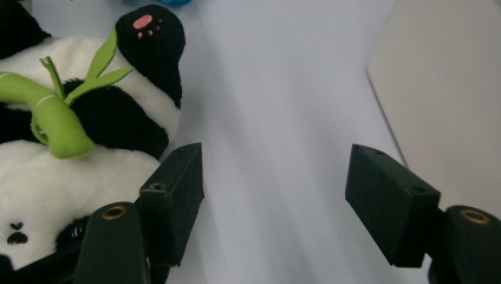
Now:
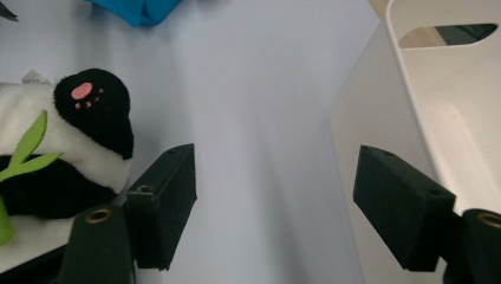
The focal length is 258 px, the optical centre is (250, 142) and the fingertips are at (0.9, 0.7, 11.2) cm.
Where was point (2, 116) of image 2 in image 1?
[69, 51]
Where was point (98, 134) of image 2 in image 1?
[156, 70]
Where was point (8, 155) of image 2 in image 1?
[80, 80]
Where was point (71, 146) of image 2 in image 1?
[131, 82]
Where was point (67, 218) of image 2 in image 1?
[131, 149]
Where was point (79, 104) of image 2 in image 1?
[141, 33]
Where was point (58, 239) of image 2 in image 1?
[127, 163]
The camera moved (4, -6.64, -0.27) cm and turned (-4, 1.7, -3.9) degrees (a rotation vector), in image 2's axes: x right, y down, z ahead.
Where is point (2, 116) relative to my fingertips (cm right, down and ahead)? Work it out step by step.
Match in image 1: (69, 51)
Lens distortion: small
Corrected for the turn = (69, 51) rotated by (4, -1.7, 3.9) degrees = (59, 15)
Shift in y = 15 − 116 = -101 px
Pixels from centre = 15 − 142 = -127 px
Depth = (focal length × move down − pixels from centre × move ahead) ÷ shift = (258 × (-6.64) − (-127) × (-0.27)) ÷ (-101) = (-1713.12 − 34.29) ÷ (-101) = -1747.41 ÷ (-101) = 17.3 cm
Right of the camera ≈ -16.8 cm
Down from the camera ≈ -1.7 cm
From the fingertips = (right, down, depth) − fingertips = (-16.8, -1.7, 17.3) − (0.9, 0.7, 11.2) = (-17.7, -2.4, 6.1) cm
Would closing now pinch that exact spot? no
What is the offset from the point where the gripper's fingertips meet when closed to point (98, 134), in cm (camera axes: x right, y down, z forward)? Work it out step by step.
Match in image 1: (156, 70)
Lens distortion: small
Corrected for the turn = (156, 70) rotated by (4, -1.7, 3.9) degrees = (151, 42)
Shift in y = 42 − 134 = -92 px
Pixels from centre = 42 − 142 = -100 px
Depth = (focal length × move down − pixels from centre × move ahead) ÷ shift = (258 × (-6.64) − (-100) × (-0.27)) ÷ (-92) = (-1713.12 − 27) ÷ (-92) = -1740.12 ÷ (-92) = 18.9 cm
Right of the camera = (x − centre x) × depth ÷ focal length = (98 − 250) × 18.9 ÷ 258 = -11.1 cm
Down from the camera = (y − centre y) × depth ÷ focal length = (134 − 142) × 18.9 ÷ 258 = -0.6 cm
From the fingertips = (right, down, depth) − fingertips = (-11.1, -0.6, 18.9) − (0.9, 0.7, 11.2) = (-12.0, -1.3, 7.7) cm
Would closing now pinch that exact spot? no
